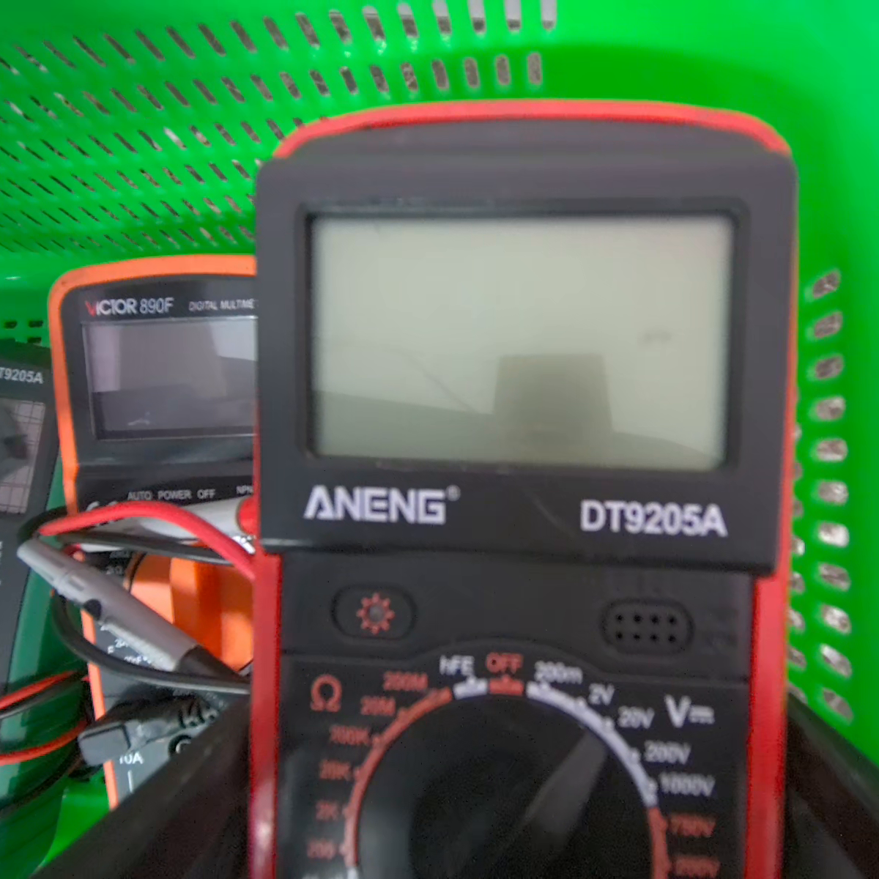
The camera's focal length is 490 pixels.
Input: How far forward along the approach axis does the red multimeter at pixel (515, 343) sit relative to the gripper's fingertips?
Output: About 11 millimeters.
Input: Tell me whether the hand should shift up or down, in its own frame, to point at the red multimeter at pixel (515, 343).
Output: Up.
